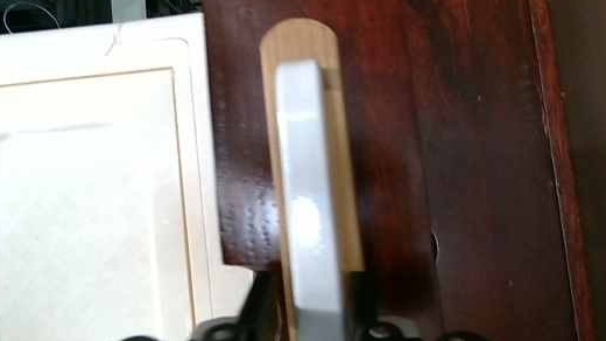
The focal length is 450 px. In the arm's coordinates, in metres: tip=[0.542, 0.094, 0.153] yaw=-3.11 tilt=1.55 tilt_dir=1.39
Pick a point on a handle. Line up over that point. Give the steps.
Handle: pixel (311, 228)
Spot straight below the gripper: (391, 263)
Gap right in the picture: about -0.020 m
Gap up in the picture: about 0.031 m
Picture right, in the arm's axes = (cos(yaw), sin(yaw)) = (cos(-3.11), sin(-3.11)) = (-1.000, -0.032)
Picture up, in the arm's axes = (-sin(yaw), cos(yaw)) = (0.032, -1.000)
Move = gap right * picture right + gap up * picture up = -0.020 * (-1.000, -0.032) + 0.031 * (0.032, -1.000) = (0.021, -0.030) m
Target = tip + move = (0.542, 0.094) + (0.021, -0.030) = (0.563, 0.064) m
Distance to move = sqrt(0.021^2 + (-0.030)^2) = 0.037 m
Lined up before the move (within 0.02 m)? 0.037 >= 0.02, so no
